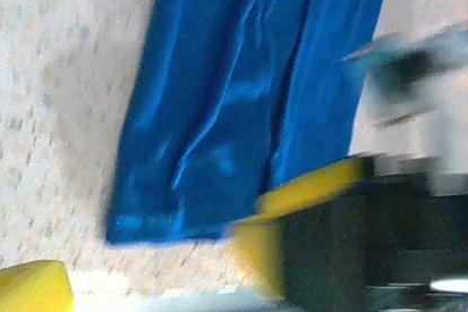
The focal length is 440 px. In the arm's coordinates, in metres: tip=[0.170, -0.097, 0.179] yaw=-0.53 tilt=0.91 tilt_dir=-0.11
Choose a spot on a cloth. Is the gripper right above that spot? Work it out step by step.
Cloth: at (244, 100)
Where the gripper would land: (2, 162)
Gap right in the picture ≈ 0.150 m
Gap up in the picture ≈ 0.019 m
Picture right, in the arm's axes = (cos(yaw), sin(yaw)) = (cos(-0.53), sin(-0.53)) = (0.863, -0.506)
Picture up, in the arm's axes = (-sin(yaw), cos(yaw)) = (0.506, 0.863)
Move = gap right · picture right + gap up · picture up = 0.150 · (0.863, -0.506) + 0.019 · (0.506, 0.863) = (0.139, -0.060) m
Goal = tip + move = (0.170, -0.097) + (0.139, -0.060) = (0.309, -0.157) m
Length of the move = √(0.139² + (-0.060)²) = 0.151 m
Lined up (within 0.02 m)? 0.151 ≥ 0.02, so no
